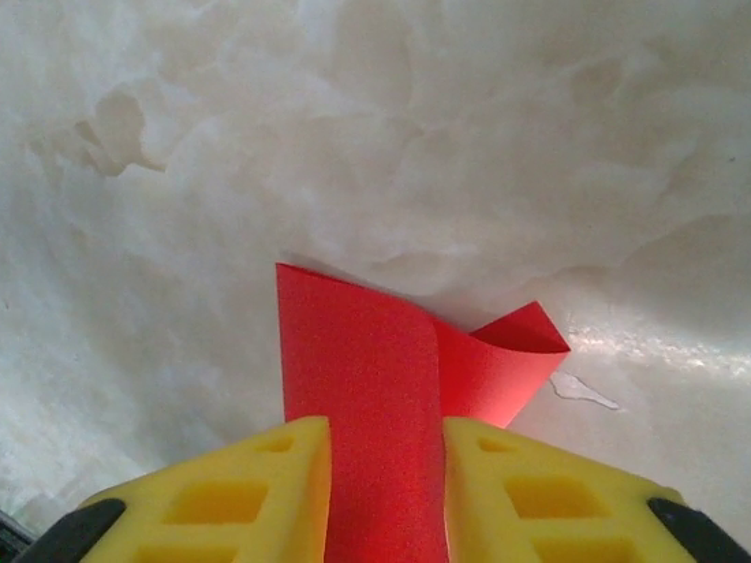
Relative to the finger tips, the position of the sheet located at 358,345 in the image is higher.
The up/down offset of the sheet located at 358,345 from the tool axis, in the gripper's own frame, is 2 centimetres down.
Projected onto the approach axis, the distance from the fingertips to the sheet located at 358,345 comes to 6 centimetres.
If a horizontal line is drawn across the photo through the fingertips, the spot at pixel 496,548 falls below it.
